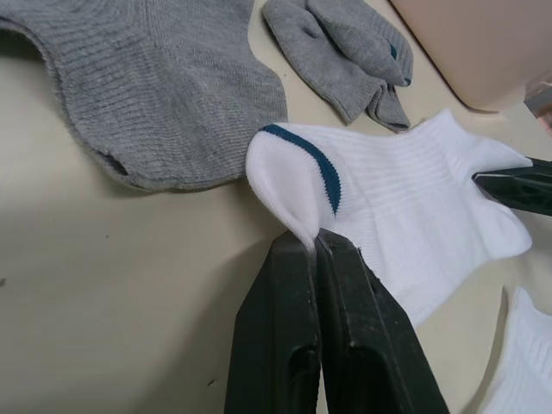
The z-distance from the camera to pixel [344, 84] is 16.6 centimeters.
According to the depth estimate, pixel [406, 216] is 14.7 centimeters from the camera.
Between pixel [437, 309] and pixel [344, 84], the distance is 10.9 centimeters.
